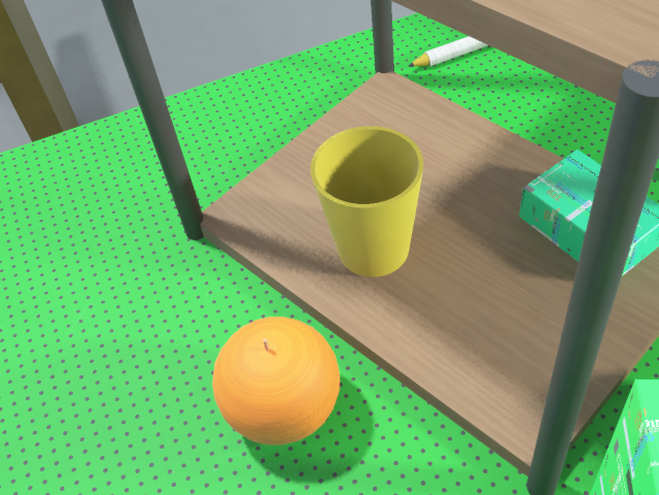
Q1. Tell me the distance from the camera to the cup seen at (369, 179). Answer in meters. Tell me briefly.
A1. Approximately 0.583 meters.

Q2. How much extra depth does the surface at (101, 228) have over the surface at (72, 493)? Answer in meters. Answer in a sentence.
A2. The surface at (101, 228) is 0.139 meters farther back.

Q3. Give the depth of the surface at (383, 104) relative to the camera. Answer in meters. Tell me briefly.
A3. Close to 0.696 meters.

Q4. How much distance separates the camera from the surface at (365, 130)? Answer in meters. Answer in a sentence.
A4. I'd say 0.553 meters.

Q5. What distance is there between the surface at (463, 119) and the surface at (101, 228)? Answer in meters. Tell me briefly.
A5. Around 0.309 meters, point to point.

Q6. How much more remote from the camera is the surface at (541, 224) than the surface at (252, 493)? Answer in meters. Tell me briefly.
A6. Around 0.079 meters deeper.

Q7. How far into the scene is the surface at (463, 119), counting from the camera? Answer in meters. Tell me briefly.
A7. Roughly 0.676 meters.

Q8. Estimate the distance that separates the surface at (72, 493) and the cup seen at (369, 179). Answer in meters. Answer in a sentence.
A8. My estimate is 0.286 meters.

